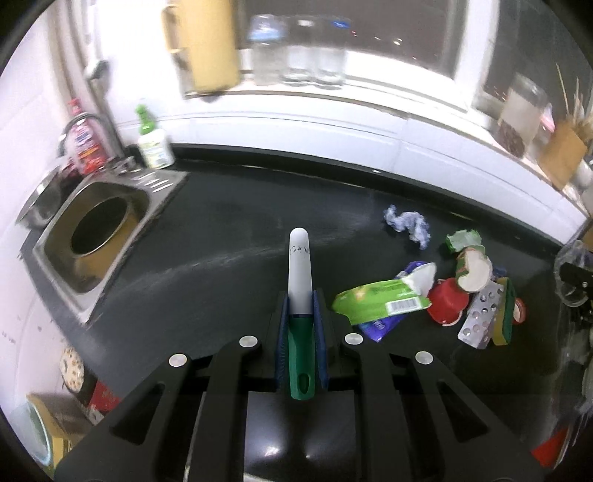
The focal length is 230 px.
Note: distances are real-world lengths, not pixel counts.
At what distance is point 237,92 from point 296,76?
0.116 m

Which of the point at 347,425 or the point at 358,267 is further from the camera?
the point at 358,267

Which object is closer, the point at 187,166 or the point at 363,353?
the point at 363,353

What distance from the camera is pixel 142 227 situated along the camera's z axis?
0.374 m

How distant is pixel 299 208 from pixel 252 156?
169 millimetres

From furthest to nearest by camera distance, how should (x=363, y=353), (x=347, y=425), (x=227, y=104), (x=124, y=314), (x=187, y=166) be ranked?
1. (x=187, y=166)
2. (x=227, y=104)
3. (x=124, y=314)
4. (x=347, y=425)
5. (x=363, y=353)

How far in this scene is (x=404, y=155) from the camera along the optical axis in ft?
1.219

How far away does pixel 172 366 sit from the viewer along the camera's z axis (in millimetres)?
62

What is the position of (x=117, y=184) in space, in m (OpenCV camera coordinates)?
(-0.505, -0.160, 0.479)

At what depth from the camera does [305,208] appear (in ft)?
1.332

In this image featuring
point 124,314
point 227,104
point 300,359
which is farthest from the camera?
point 227,104

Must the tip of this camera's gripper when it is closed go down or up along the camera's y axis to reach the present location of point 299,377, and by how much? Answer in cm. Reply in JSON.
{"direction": "down", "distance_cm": 3.5}

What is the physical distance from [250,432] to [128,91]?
75.5 centimetres

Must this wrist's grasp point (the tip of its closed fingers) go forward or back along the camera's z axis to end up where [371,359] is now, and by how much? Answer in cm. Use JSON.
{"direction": "back", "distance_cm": 6.2}

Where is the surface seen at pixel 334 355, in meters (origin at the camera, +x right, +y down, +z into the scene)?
(0.014, 0.042, 0.075)

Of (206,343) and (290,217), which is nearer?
(206,343)

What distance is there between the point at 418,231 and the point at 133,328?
48.1cm

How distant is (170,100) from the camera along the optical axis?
1.285 feet

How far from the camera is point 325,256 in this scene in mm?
347

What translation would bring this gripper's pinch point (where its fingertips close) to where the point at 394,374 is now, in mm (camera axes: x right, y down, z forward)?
(34, 12, -65)

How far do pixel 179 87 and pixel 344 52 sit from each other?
346mm

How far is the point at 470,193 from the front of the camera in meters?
0.369

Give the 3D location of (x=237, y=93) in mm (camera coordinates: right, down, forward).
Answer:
(-116, -282, 361)

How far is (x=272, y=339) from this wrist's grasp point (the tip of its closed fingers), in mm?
47

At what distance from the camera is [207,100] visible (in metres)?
0.383

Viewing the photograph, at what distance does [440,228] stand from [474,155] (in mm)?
162

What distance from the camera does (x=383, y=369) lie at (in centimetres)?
6.3
